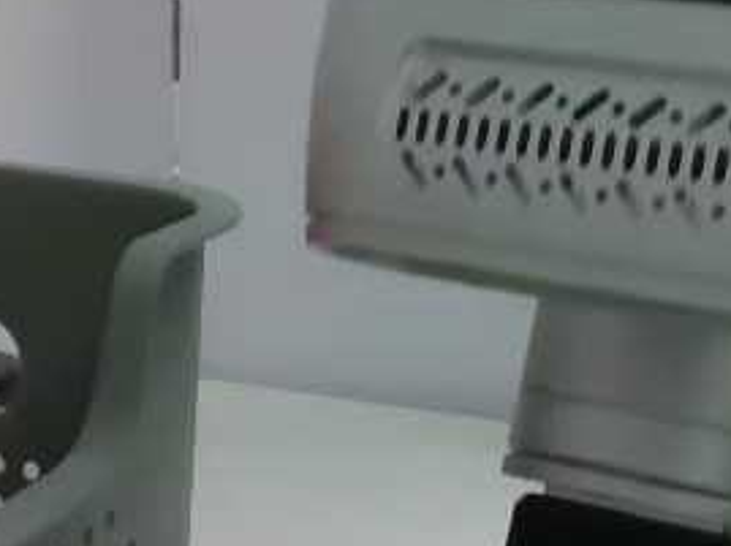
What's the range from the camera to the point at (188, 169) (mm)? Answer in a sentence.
Along the camera's viewing axis, the point at (188, 169) is 891 mm out.

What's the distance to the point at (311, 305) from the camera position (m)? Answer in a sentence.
Relative to the camera, the point at (311, 305) sits at a depth of 0.891 m.

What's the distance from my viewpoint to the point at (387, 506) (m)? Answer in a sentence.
Along the camera's viewing axis, the point at (387, 506) is 0.718 m out.

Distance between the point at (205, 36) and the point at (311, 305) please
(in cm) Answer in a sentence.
A straight line from the point at (205, 36) to the point at (311, 305) would be 15.3 cm long.

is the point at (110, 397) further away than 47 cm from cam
No.

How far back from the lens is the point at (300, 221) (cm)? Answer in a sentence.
Looking through the camera, the point at (300, 221) is about 88.3 cm away.

